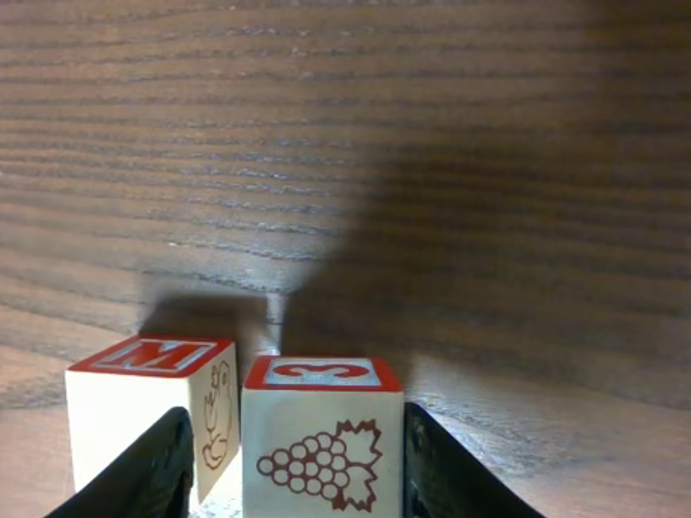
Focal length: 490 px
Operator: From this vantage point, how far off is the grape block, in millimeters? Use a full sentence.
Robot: The grape block appears at a camera distance of 87 mm.
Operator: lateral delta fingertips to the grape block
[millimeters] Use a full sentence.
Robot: The lateral offset of the grape block from the gripper fingertips is 5 mm right.
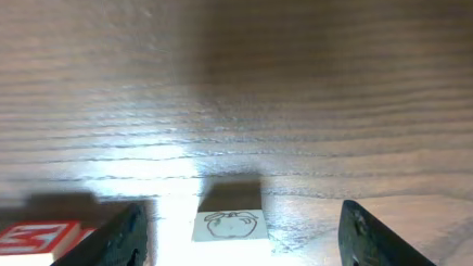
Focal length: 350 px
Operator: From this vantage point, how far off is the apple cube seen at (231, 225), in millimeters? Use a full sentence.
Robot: The apple cube seen at (231, 225) appears at a camera distance of 145 mm.
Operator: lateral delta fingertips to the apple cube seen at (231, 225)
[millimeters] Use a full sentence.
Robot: The lateral offset of the apple cube seen at (231, 225) from the gripper fingertips is 2 mm left.
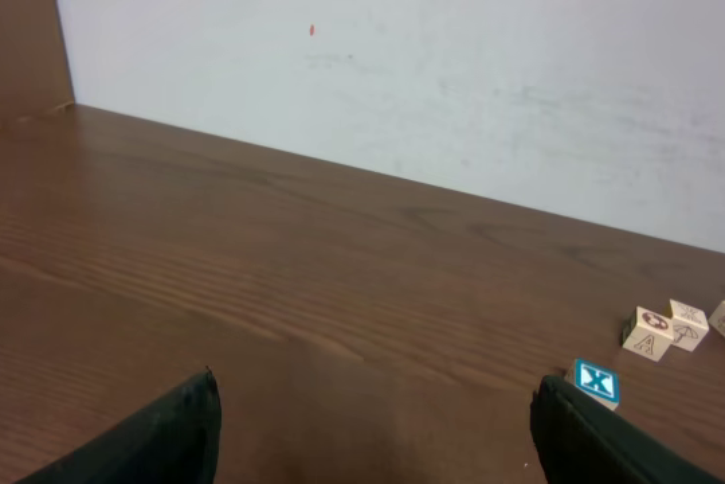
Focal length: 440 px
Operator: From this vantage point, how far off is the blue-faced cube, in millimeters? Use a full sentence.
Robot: The blue-faced cube appears at a camera distance of 298 mm.
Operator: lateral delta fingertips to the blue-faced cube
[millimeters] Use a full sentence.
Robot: The lateral offset of the blue-faced cube from the gripper fingertips is 150 mm right.
